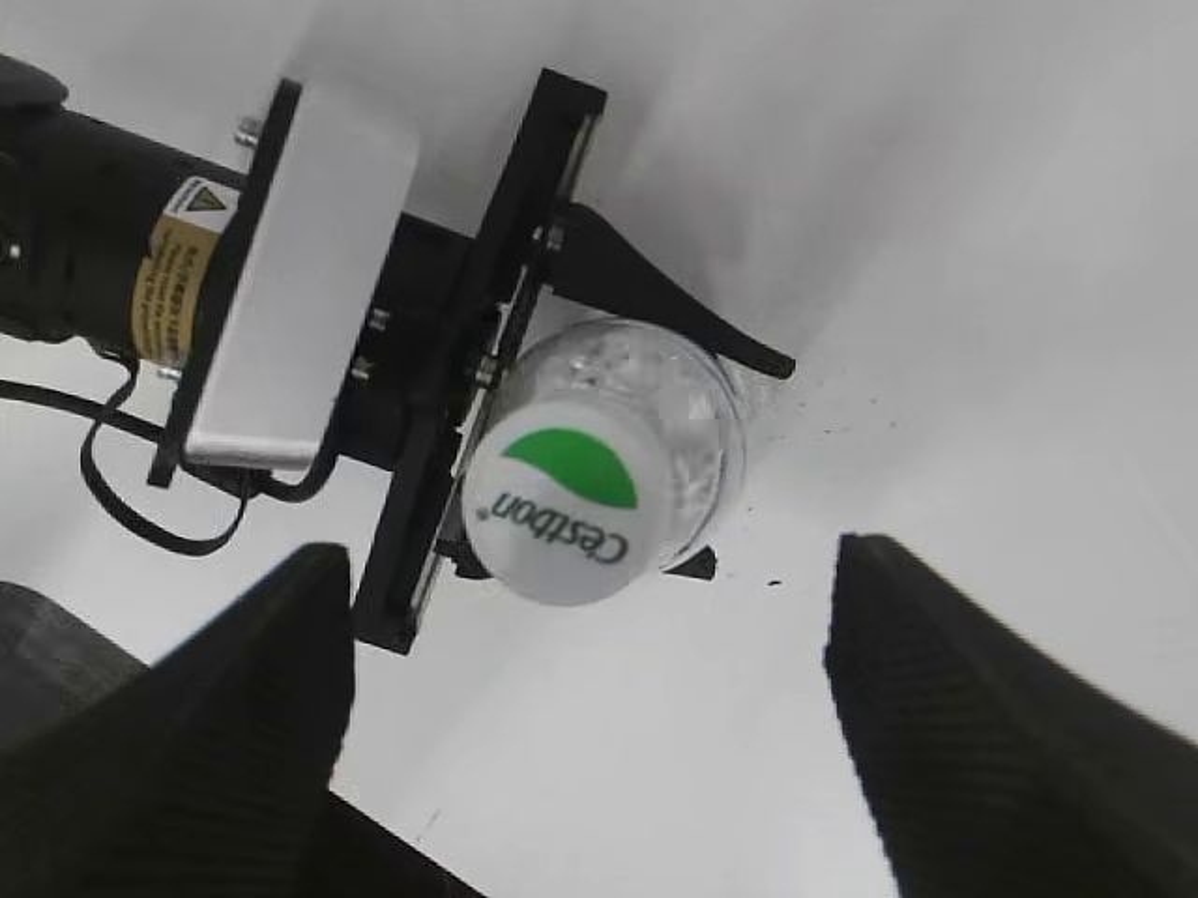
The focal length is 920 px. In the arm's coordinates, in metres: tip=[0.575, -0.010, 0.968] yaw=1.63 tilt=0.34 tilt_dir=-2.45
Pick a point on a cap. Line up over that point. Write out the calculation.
Cap: at (555, 507)
Spot straight below the gripper: (613, 571)
Offset right in the picture ~ -0.010 m
Offset up in the picture ~ 0.009 m
Picture right, in the arm's axes = (cos(yaw), sin(yaw)) = (cos(1.63), sin(1.63)) = (-0.059, 0.998)
Picture up, in the arm's axes = (-sin(yaw), cos(yaw)) = (-0.998, -0.059)
Move = offset right * picture right + offset up * picture up = -0.010 * (-0.059, 0.998) + 0.009 * (-0.998, -0.059) = (-0.008, -0.011) m
New position = tip + move = (0.575, -0.010) + (-0.008, -0.011) = (0.567, -0.021) m
Distance to move = sqrt((-0.008)**2 + (-0.011)**2) = 0.014 m
Lined up to begin with (within 0.02 m)? 0.014 < 0.02, so yes
